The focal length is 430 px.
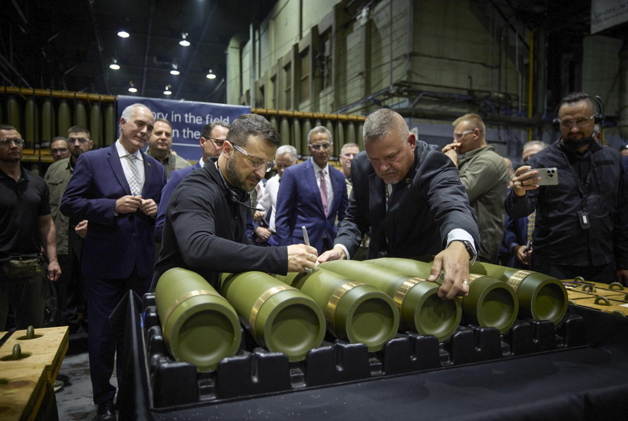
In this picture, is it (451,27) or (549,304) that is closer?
(549,304)

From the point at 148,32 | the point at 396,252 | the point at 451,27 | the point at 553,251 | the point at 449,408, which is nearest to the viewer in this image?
the point at 449,408

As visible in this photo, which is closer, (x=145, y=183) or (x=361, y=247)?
(x=145, y=183)

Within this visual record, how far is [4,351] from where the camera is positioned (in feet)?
4.88

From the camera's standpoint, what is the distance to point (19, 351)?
1.43 m

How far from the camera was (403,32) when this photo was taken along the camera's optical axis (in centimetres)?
965

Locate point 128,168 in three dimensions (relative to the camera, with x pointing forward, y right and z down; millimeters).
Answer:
(3166, -1356, -305)

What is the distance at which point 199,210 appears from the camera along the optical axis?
1.66m

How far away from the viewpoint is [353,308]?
1.19 m

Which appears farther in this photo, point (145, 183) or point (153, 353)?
point (145, 183)

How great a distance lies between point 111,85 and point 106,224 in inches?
890

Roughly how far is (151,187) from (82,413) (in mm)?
1660

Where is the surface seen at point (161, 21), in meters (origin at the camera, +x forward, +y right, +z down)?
(15.21, -5.34, -6.61)

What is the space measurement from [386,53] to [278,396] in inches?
410

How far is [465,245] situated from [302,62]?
527 inches

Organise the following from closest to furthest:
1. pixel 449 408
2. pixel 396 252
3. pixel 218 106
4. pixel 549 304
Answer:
pixel 449 408, pixel 549 304, pixel 396 252, pixel 218 106

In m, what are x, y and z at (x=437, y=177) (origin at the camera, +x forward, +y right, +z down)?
(2.00, 0.57, -0.15)

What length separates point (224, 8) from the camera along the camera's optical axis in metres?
14.3

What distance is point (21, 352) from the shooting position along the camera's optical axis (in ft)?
4.87

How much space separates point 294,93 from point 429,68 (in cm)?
536

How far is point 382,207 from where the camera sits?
2402 mm

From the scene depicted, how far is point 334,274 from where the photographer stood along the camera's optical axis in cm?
144

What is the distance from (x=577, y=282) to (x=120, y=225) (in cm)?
285
